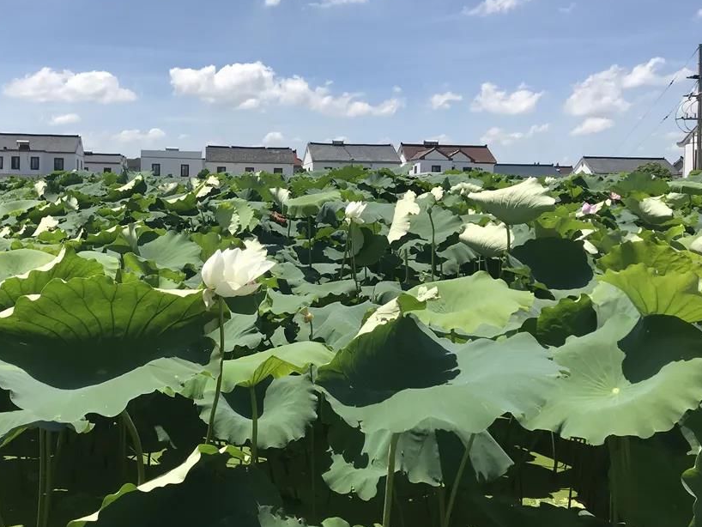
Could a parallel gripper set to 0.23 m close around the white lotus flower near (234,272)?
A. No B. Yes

B

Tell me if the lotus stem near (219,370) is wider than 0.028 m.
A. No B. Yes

A

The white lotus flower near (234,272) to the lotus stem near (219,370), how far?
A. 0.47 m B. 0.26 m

B

